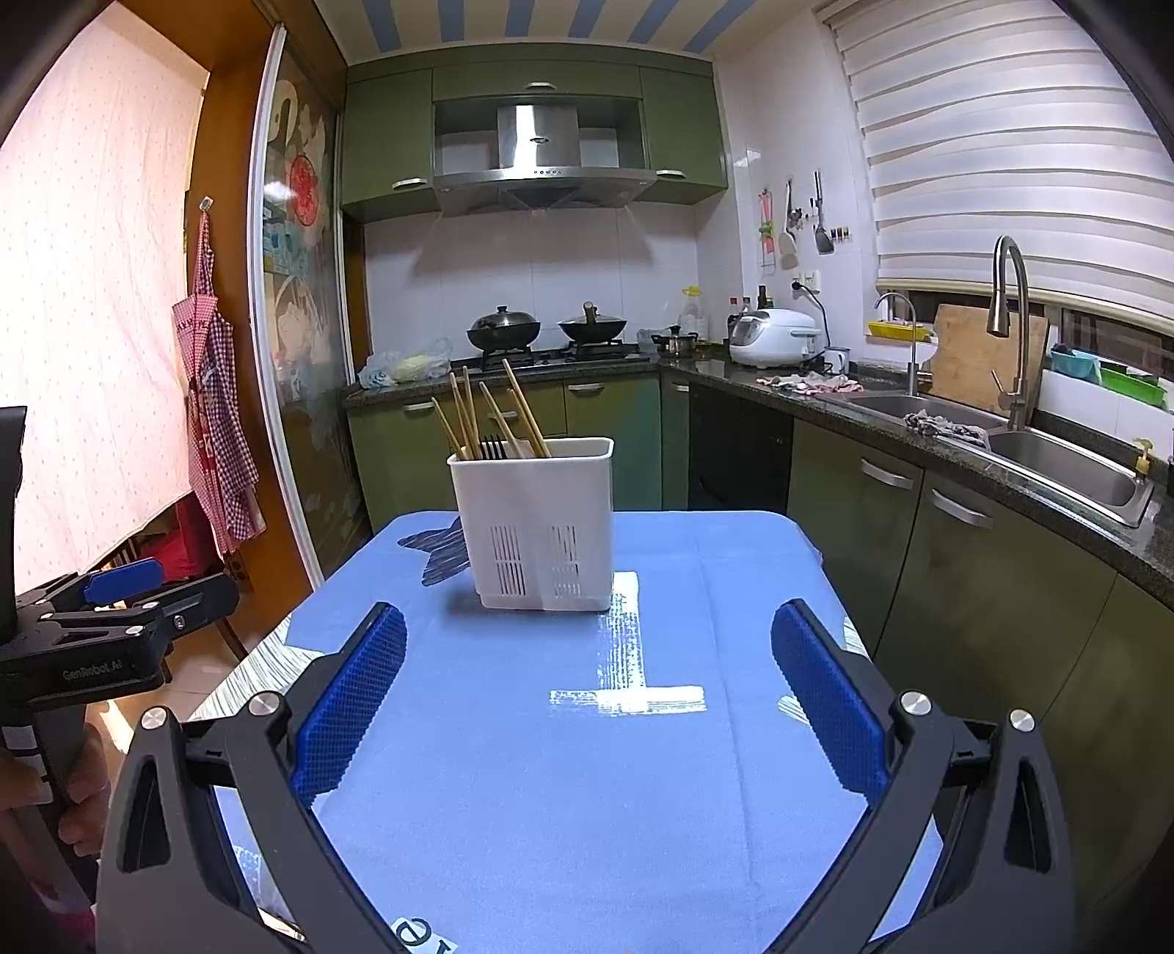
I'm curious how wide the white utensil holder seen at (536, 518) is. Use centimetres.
~13.7 centimetres.

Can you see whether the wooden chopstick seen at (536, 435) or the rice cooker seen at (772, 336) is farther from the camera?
The rice cooker.

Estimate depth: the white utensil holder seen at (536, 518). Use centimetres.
~39.1 centimetres.

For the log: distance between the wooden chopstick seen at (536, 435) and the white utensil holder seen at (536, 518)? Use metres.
~0.078 metres.

